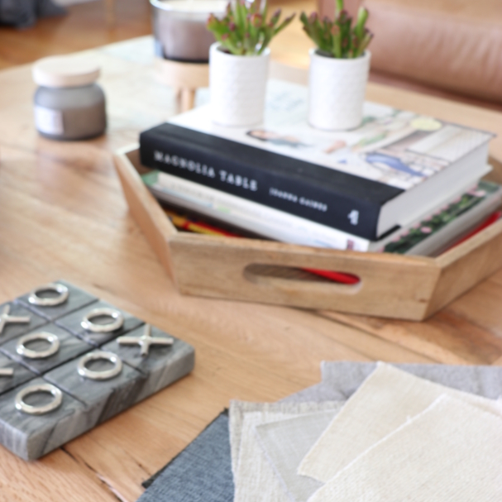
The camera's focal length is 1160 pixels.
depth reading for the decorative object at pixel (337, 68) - 40.7 in
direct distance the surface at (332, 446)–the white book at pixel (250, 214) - 11.8 in
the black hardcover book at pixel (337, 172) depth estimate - 38.4 in
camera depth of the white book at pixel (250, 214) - 40.2 in
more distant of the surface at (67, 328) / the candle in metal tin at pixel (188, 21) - the candle in metal tin at pixel (188, 21)
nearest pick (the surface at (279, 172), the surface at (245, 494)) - the surface at (245, 494)
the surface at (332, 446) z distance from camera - 31.4 in
